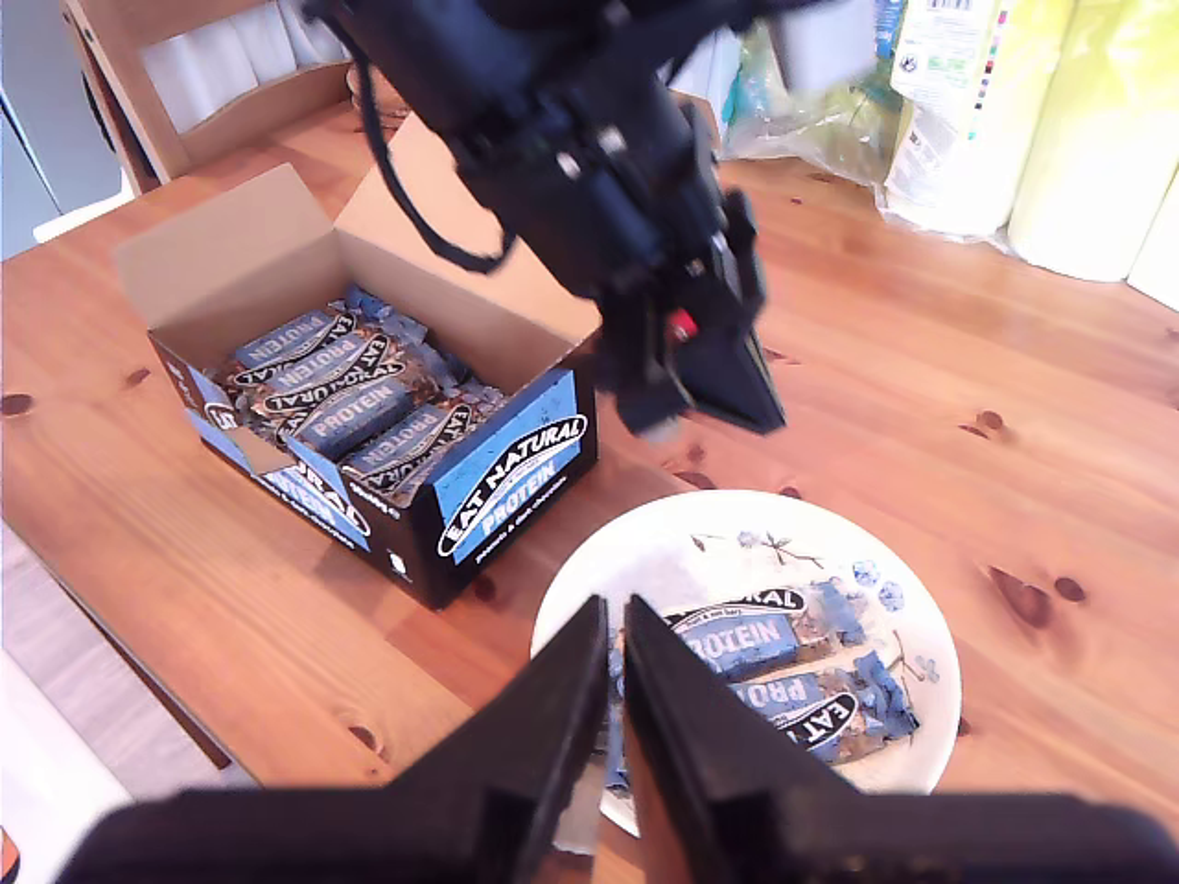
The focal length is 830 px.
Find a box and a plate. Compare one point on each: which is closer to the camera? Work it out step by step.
Box: pixel (255, 256), depth ≈ 54.5 cm
Plate: pixel (689, 551), depth ≈ 45.4 cm
Depths: 45.4 < 54.5
Answer: plate
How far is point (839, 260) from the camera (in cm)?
67.2
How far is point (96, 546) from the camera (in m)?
0.498
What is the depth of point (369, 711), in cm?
41.4
